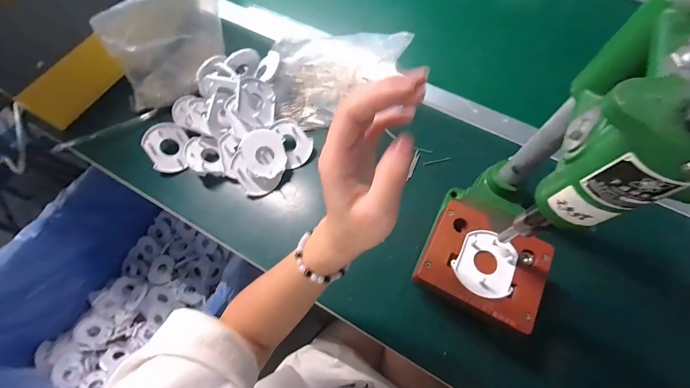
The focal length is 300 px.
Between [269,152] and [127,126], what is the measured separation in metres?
0.238

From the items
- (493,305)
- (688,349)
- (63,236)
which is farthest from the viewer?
(63,236)

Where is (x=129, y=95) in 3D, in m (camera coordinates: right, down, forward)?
(-0.348, -0.158, 0.487)

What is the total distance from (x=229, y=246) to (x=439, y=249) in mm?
274

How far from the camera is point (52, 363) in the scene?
2.261ft

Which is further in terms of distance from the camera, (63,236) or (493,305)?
(63,236)

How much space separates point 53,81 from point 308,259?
1.745 ft

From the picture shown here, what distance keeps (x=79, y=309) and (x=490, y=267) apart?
95.0 cm

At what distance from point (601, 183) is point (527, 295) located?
0.622 feet

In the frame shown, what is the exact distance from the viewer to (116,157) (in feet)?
1.582

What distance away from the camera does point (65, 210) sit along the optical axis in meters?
0.628

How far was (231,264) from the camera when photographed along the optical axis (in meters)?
0.569

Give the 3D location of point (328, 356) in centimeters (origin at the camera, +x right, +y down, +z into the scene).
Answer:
(-2.7, 27.2, 50.6)

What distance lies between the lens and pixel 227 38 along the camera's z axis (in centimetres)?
50.3

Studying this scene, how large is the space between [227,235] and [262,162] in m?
0.112

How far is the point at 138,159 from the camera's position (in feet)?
1.549

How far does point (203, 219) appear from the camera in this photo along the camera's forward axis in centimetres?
42.8

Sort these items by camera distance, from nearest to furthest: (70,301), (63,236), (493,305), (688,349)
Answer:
1. (493,305)
2. (688,349)
3. (63,236)
4. (70,301)

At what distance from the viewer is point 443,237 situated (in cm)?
33.7

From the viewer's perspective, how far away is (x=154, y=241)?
0.840m

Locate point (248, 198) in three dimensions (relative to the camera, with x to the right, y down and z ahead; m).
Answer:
(-0.139, 0.006, 0.435)

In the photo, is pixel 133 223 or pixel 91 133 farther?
pixel 133 223

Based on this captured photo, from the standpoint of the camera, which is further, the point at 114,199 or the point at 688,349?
the point at 114,199
